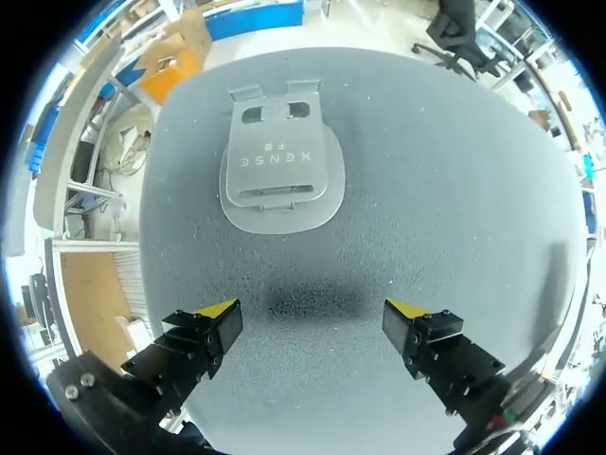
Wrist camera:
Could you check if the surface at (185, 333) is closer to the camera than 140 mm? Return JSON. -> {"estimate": true}
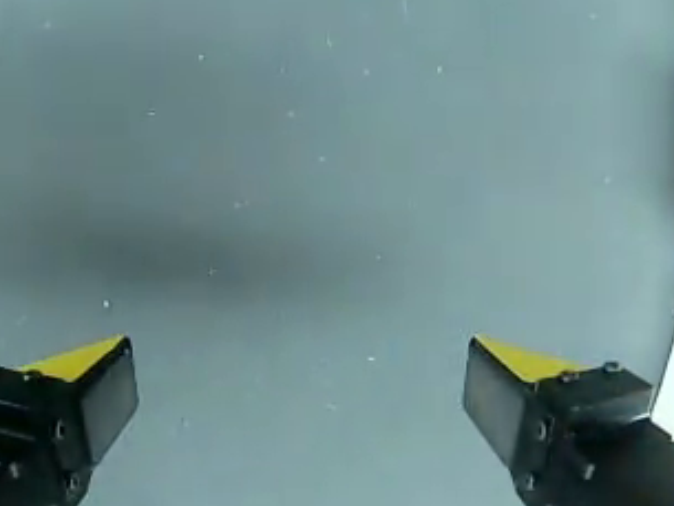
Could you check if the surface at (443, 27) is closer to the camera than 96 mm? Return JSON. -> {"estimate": false}
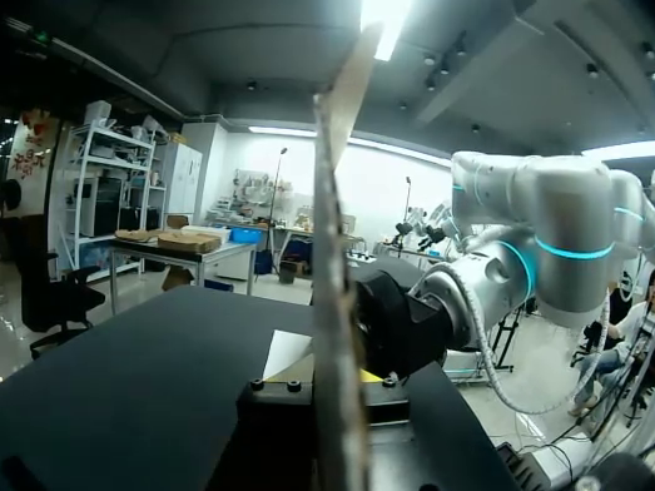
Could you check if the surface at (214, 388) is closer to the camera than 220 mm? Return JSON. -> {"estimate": false}
